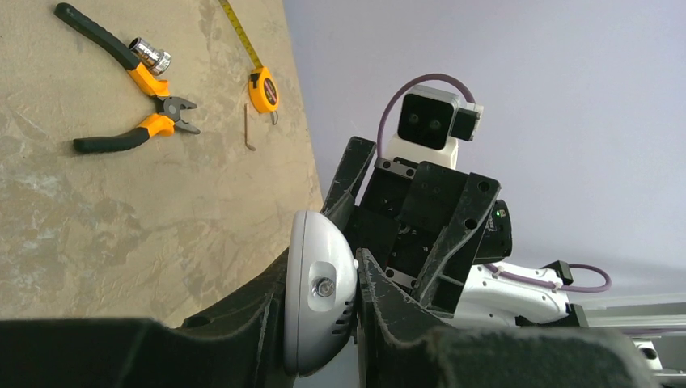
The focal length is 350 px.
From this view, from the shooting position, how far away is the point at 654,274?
2.430 feet

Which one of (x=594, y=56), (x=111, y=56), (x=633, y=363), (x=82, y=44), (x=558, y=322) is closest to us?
(x=633, y=363)

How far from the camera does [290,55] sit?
2.192ft

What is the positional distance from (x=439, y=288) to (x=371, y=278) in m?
0.140

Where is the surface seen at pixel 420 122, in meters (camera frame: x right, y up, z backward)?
(0.060, 0.062, -0.289)

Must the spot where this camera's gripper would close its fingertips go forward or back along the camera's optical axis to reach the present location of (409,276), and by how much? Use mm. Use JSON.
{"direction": "forward", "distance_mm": 106}

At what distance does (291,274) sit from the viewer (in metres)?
0.103

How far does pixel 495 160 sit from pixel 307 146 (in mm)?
389

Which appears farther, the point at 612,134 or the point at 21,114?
the point at 612,134

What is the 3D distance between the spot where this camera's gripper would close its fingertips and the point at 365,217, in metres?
0.118

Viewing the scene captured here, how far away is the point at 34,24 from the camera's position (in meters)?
0.223

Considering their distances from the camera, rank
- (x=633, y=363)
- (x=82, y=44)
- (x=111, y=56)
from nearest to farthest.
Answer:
(x=633, y=363)
(x=82, y=44)
(x=111, y=56)

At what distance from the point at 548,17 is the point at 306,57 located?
0.465 meters

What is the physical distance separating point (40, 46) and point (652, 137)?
2.924 ft

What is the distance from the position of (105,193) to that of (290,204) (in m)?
0.338

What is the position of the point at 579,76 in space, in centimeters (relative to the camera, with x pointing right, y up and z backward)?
(43.2, 22.5, -64.2)

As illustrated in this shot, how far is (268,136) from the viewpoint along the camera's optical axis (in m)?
0.535

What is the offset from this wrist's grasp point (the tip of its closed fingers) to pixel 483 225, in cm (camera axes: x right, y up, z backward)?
(10.2, 0.4, -9.4)

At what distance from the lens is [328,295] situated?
103mm

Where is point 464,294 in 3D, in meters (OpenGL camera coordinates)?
(0.136, -0.115, -0.406)

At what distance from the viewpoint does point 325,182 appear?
799 mm

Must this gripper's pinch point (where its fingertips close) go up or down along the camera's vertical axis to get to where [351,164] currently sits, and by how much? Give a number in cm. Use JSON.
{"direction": "up", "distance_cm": 4.8}

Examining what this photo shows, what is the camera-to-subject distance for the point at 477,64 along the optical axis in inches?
26.37

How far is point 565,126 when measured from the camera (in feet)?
2.215

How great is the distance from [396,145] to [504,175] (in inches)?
20.06

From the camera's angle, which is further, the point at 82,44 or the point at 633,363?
the point at 82,44

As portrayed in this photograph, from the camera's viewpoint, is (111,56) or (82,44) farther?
(111,56)
